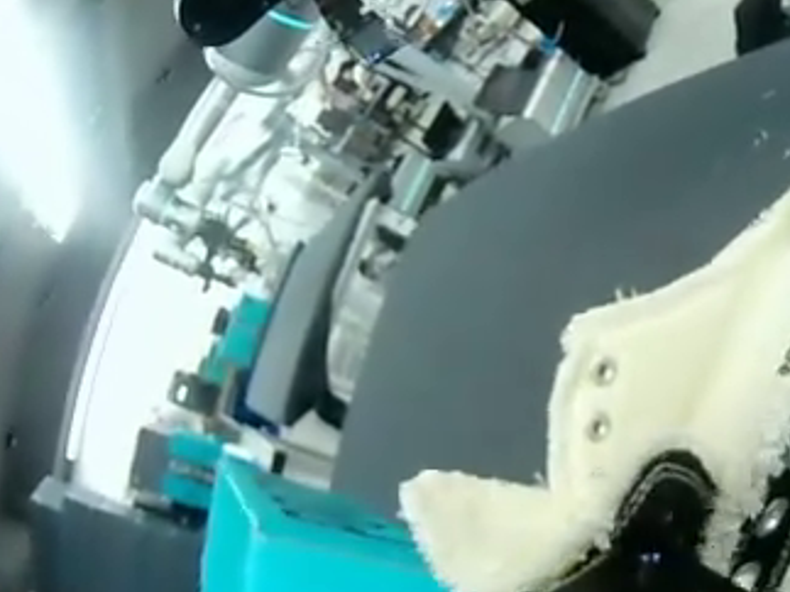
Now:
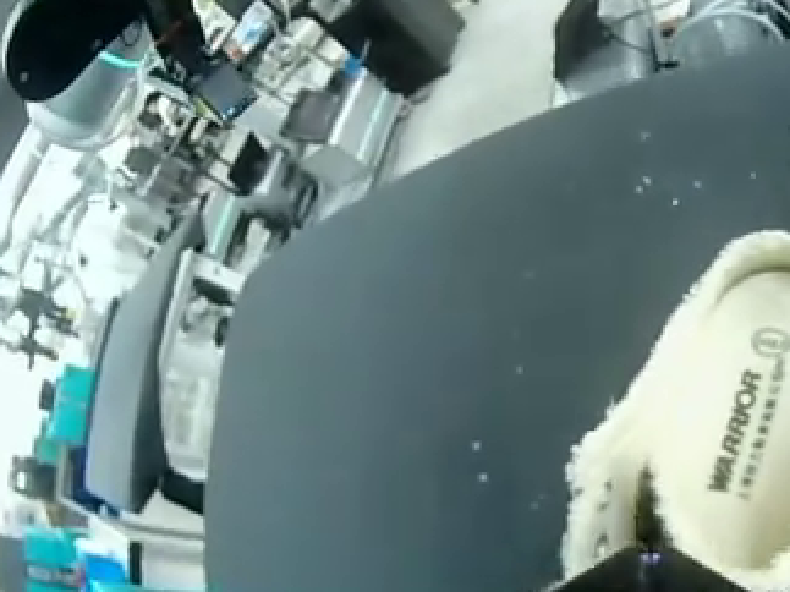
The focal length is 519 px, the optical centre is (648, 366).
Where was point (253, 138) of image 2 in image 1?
[447, 106]
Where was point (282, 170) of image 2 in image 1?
[477, 138]
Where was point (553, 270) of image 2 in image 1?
[674, 214]
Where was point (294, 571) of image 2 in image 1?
[407, 472]
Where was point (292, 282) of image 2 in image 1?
[458, 224]
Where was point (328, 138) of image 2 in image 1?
[523, 111]
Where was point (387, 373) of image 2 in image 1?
[521, 301]
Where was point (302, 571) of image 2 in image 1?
[413, 472]
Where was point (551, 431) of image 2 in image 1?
hidden
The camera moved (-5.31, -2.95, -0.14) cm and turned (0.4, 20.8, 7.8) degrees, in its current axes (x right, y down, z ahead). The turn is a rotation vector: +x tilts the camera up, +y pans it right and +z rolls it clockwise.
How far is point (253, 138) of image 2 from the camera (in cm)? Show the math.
In image 1: (447, 106)
Lens distortion: too large to triangulate
Depth ≈ 163.0 cm
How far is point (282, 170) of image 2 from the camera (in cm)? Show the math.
In image 1: (477, 138)
Lens distortion: too large to triangulate
Depth ≈ 172.8 cm
